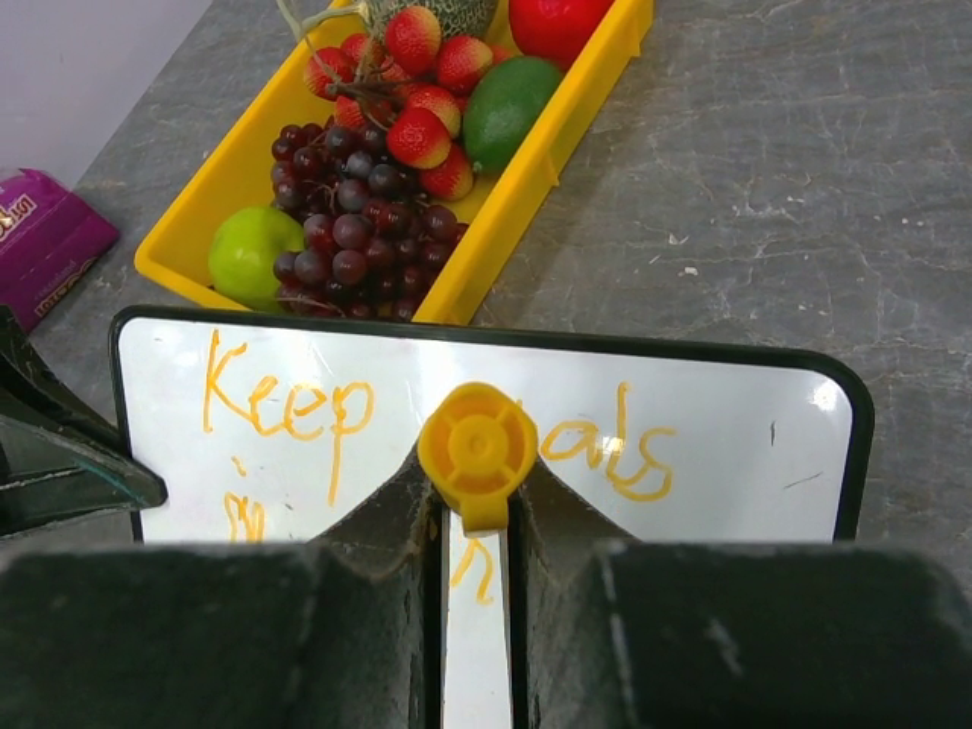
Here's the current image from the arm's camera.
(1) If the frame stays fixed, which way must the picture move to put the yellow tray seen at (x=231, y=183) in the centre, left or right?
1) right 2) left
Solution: 1) right
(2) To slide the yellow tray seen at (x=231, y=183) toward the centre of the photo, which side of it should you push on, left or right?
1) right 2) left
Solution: 2) left
